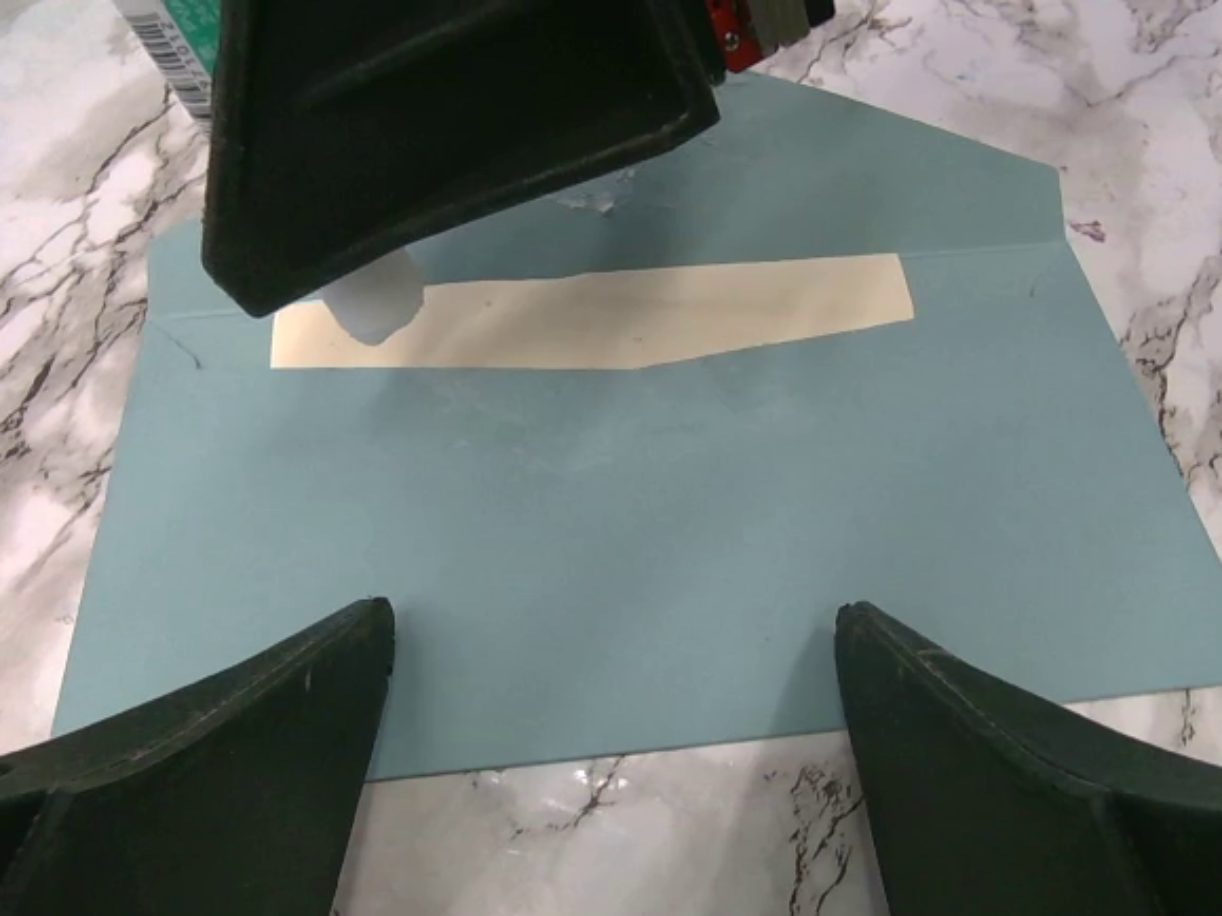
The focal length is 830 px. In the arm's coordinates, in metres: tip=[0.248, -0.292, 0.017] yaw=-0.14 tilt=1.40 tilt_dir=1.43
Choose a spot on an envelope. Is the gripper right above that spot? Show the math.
Envelope: pixel (615, 549)
Spot straight below the gripper: (613, 632)
Offset right in the picture ≈ 0.001 m
Offset up in the picture ≈ 0.017 m
Picture right, in the arm's axes = (cos(yaw), sin(yaw)) = (cos(-0.14), sin(-0.14)) = (0.990, -0.140)
Picture up, in the arm's axes = (-sin(yaw), cos(yaw)) = (0.140, 0.990)
Move = offset right · picture right + offset up · picture up = 0.001 · (0.990, -0.140) + 0.017 · (0.140, 0.990) = (0.003, 0.017) m
Target = tip + move = (0.248, -0.292) + (0.003, 0.017) = (0.251, -0.275) m
Length of the move = √(0.003² + 0.017²) = 0.017 m
Lined up (within 0.02 m)? 0.017 < 0.02, so yes
